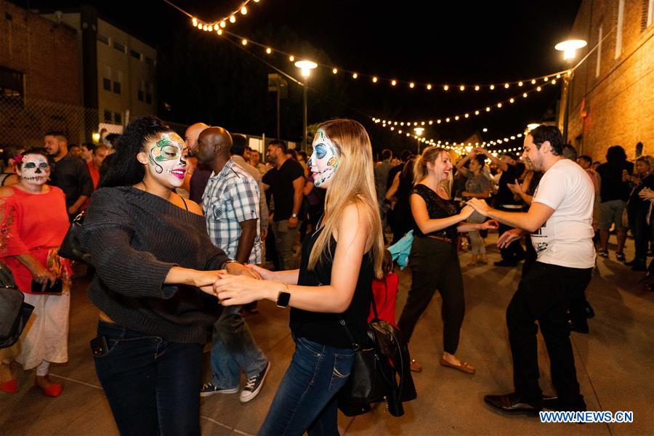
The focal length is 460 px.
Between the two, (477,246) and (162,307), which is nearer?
(162,307)

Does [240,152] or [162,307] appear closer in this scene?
[162,307]

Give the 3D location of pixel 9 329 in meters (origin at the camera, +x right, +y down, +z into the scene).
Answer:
(-1.64, 0.58, 2.38)

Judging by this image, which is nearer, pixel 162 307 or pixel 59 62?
pixel 162 307

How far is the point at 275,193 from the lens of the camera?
6812mm

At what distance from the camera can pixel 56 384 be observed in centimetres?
374

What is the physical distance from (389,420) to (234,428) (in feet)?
3.73

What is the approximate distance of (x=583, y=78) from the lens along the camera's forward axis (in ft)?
67.4

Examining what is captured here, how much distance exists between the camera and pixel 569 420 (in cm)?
337

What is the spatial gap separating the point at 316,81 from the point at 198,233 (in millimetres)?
30176

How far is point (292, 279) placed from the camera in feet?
7.85

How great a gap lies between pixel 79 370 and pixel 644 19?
13.6 m

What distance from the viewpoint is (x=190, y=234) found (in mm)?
2205

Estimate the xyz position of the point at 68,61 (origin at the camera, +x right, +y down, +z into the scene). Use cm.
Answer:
(-1540, -934, 2733)

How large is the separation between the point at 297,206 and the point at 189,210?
14.3ft

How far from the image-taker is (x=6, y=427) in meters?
3.26

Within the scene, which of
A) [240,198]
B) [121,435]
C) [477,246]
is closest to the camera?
[121,435]

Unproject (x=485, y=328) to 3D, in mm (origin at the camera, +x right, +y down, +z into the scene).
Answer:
(1820, 1276, 5277)

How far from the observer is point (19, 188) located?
359 cm

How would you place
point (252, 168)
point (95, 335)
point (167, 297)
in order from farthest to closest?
point (252, 168) → point (95, 335) → point (167, 297)

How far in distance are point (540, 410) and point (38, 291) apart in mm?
3915

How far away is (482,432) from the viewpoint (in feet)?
10.6

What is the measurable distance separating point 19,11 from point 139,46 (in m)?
15.1
